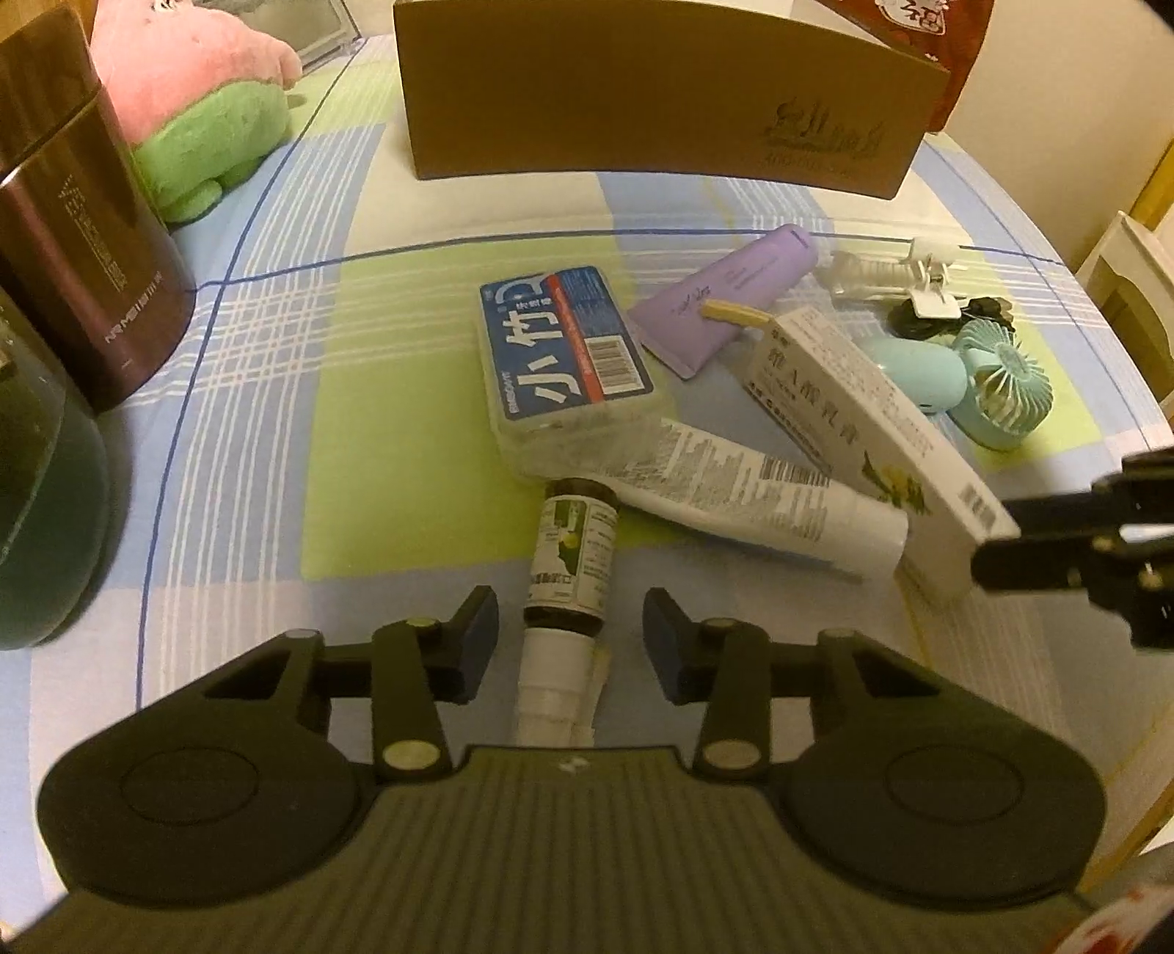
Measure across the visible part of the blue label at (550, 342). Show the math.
Real span ≈ 4.9 cm
Edge pixels: (489, 354), (626, 328)
Span in pixels = √((626 − 489)² + (354 − 328)²) = 139 px
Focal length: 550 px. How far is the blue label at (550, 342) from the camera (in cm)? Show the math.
Depth = focal length × real span ÷ span in pixels = 550 × 4.9 ÷ 139 = 19.4 cm
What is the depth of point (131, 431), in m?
0.201
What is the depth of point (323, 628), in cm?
16.5
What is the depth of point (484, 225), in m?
0.274
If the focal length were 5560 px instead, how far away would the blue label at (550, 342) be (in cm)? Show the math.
Depth = focal length × real span ÷ span in pixels = 5560 × 4.9 ÷ 139 = 196.0 cm
